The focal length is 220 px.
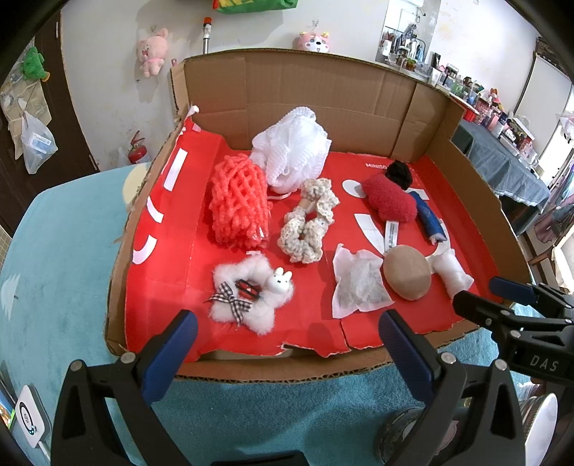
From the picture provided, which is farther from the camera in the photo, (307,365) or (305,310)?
(305,310)

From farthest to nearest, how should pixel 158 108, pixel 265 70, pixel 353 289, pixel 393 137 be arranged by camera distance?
pixel 158 108 > pixel 393 137 > pixel 265 70 > pixel 353 289

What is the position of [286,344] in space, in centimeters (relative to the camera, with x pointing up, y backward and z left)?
(-6.5, -13.9, 0.0)

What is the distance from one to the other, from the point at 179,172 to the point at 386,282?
22.1cm

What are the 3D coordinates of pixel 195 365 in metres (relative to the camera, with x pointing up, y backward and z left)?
(-0.072, -0.114, 0.057)

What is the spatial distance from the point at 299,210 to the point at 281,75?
159 millimetres

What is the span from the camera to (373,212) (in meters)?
0.23

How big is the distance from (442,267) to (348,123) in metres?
0.21

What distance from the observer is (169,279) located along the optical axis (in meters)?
0.14

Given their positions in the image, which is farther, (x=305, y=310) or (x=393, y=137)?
(x=393, y=137)

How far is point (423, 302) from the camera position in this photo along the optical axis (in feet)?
0.57

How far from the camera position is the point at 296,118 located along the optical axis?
178 mm

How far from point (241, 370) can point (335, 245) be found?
0.13 meters

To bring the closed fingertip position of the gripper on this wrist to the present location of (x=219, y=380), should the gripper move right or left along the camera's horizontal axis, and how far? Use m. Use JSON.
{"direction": "left", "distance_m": 0.036}

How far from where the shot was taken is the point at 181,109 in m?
0.18

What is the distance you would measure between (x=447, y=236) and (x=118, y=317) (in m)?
0.33

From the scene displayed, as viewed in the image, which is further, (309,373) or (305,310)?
(305,310)

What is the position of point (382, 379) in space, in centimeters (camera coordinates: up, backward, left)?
(-10.3, -14.0, -7.6)

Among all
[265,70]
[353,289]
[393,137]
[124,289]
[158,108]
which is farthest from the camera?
[158,108]

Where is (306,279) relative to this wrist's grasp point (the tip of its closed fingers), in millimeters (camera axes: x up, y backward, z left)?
(10, -46, -16)

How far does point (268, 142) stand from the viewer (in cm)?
18.9

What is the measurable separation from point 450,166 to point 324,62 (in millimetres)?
221

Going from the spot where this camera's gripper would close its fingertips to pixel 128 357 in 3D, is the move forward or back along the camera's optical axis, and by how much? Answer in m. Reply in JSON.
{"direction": "back", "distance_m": 0.069}

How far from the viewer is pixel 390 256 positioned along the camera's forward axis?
0.19 m

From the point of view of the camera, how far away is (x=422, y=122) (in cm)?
23.4

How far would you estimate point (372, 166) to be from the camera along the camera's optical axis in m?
0.28

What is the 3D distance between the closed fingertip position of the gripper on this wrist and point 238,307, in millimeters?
37
